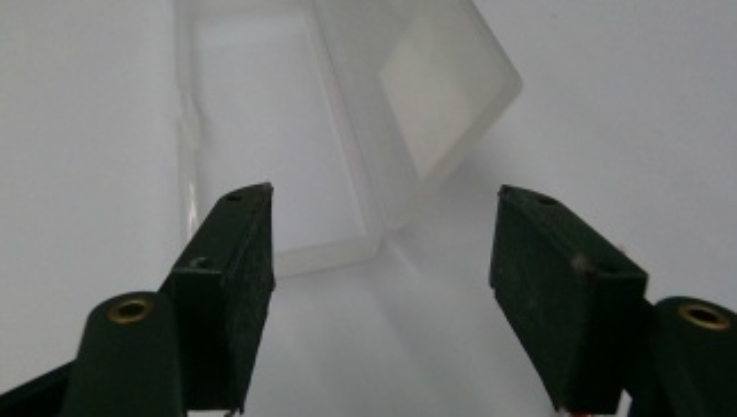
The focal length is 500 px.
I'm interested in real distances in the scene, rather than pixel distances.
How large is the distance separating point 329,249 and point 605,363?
11.9cm

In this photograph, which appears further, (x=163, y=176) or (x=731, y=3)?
(x=731, y=3)

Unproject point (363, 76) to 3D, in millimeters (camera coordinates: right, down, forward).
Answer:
(-2, -59, 218)

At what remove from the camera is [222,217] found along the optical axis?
88mm

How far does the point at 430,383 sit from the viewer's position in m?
0.170

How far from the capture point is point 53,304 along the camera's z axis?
17.8 cm

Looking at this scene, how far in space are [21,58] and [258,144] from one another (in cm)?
14.9

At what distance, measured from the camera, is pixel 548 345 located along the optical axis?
8.4 centimetres

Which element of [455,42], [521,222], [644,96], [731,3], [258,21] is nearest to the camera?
[521,222]

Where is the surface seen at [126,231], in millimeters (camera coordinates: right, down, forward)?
(-98, 9, 196)

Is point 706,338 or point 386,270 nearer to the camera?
point 706,338

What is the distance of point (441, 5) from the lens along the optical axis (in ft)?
0.531

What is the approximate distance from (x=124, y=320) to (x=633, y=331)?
2.80 inches

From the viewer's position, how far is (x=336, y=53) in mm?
248

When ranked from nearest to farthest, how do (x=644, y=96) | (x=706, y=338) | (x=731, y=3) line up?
(x=706, y=338), (x=644, y=96), (x=731, y=3)

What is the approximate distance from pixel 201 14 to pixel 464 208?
0.611 feet

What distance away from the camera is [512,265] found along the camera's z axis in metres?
0.096

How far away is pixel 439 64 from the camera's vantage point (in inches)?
6.33

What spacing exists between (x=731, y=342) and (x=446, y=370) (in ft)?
0.379

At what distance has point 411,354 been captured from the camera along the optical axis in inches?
6.87

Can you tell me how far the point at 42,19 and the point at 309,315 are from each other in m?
0.239

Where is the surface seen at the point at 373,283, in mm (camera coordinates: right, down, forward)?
(1, 28, 188)

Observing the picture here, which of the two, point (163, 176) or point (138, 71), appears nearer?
point (163, 176)
